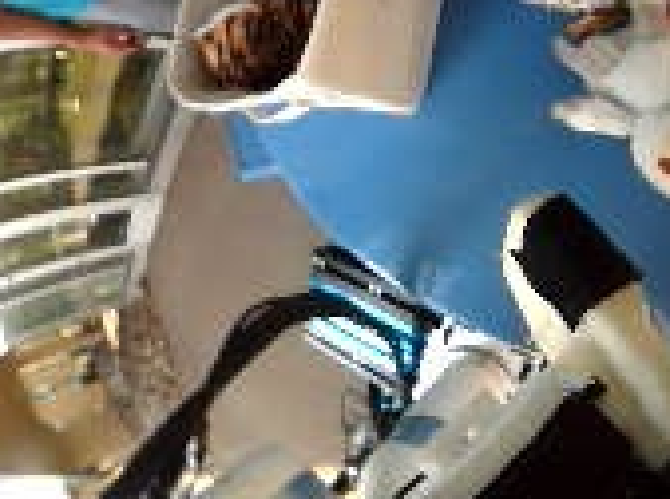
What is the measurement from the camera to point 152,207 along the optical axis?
2.796m

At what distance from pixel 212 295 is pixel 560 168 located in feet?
8.559

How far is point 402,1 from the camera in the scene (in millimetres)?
201

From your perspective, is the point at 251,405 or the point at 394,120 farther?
the point at 251,405

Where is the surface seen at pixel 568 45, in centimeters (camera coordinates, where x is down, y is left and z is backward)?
(-16.8, -17.8, -16.6)

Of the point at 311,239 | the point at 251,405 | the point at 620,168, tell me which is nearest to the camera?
the point at 620,168

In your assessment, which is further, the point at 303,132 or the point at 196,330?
the point at 196,330

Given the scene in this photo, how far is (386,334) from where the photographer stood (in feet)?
1.284

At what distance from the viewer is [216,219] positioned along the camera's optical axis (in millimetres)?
2143

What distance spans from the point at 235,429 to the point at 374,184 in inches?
140.55

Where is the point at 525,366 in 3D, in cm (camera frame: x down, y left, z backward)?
(13.5, -21.9, -29.1)

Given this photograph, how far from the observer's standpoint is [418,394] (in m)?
0.401

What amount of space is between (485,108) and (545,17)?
0.350 feet

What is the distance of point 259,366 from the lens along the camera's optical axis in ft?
7.255

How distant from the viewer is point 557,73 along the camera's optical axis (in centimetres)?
19.4

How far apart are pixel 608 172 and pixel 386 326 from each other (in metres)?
0.338

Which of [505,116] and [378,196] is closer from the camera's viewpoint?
[505,116]

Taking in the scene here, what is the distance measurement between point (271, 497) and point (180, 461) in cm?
7.5

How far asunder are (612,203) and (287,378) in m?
2.122

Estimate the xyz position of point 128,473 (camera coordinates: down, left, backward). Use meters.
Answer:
(0.153, 0.151, -0.153)

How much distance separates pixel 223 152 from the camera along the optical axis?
75.45 inches

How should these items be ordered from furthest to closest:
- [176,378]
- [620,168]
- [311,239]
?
[176,378] > [311,239] > [620,168]

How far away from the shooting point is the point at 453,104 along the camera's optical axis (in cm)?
26.4
